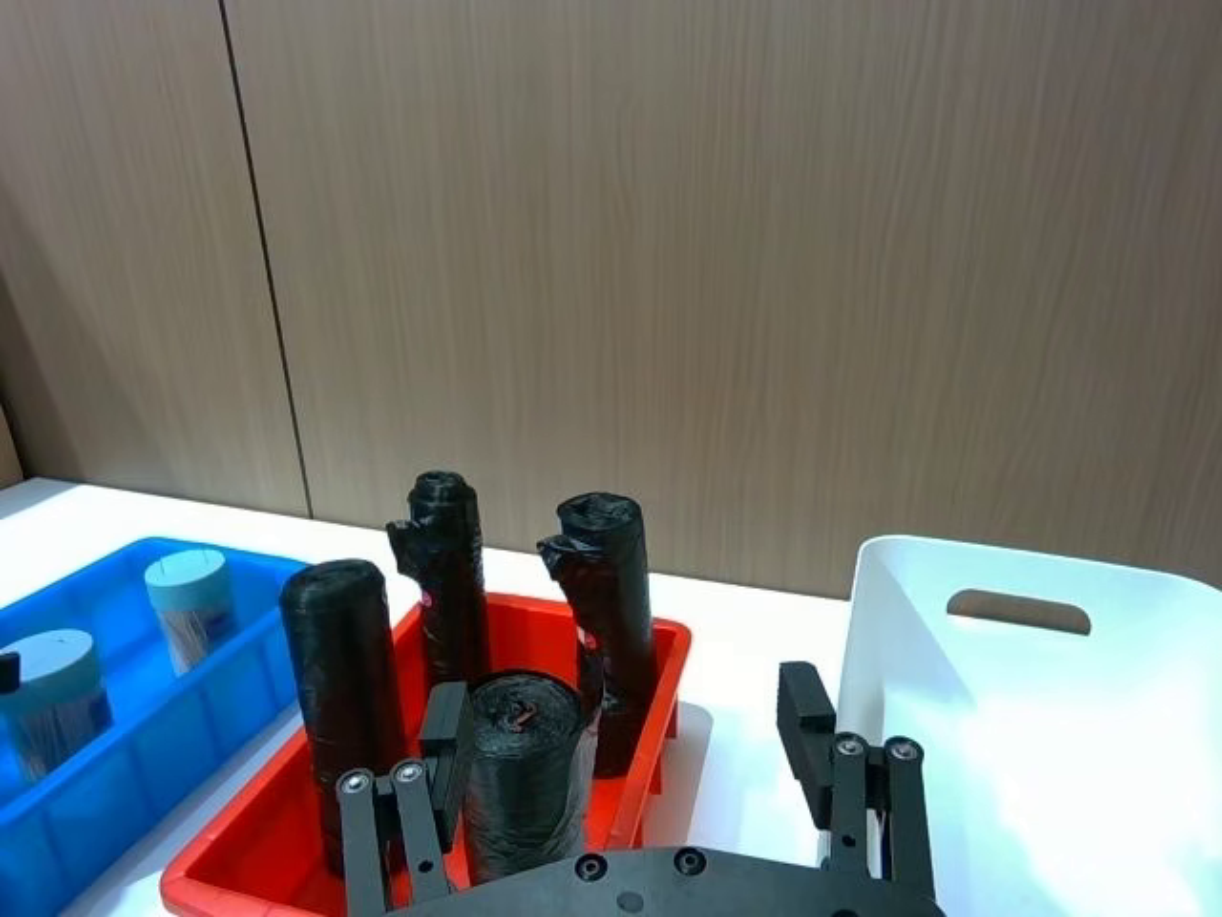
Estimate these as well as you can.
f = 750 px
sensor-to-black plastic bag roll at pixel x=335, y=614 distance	318 millimeters
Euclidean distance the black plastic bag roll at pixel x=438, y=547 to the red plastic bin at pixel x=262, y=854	168 millimeters
